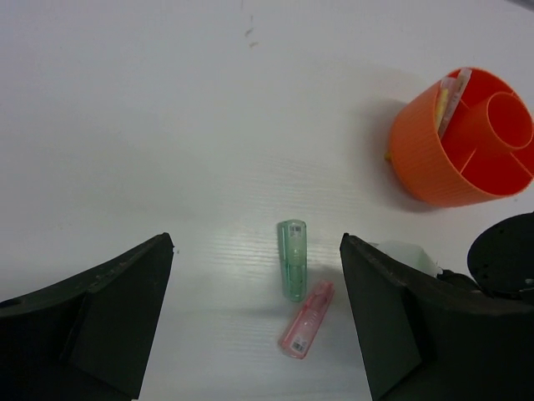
For someone standing across from the camera and looking straight back at it, is the cream stick at (440, 104) to the right or left of the pink eraser at (306, 319)? Left
If this shot were printed on clear film and looked at from the back, would the pink eraser at (306, 319) appear on the right or left of the cream stick at (440, 104)? Right
